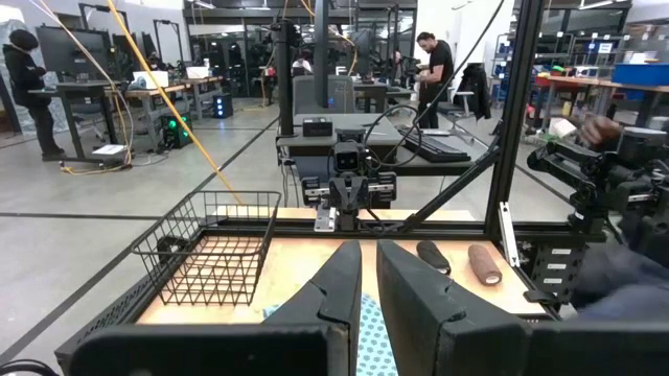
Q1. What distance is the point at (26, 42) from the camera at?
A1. Roughly 11.3 feet.

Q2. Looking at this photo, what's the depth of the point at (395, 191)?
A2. Roughly 2.2 feet.

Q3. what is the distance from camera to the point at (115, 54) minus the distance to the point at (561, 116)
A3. Roughly -3.4 feet.

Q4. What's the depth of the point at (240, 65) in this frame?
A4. Roughly 18.1 feet.

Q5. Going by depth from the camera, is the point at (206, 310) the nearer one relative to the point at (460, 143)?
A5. Yes.

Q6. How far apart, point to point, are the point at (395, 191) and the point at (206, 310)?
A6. Roughly 1.4 feet.

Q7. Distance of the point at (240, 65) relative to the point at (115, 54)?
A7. Roughly 6.7 feet.

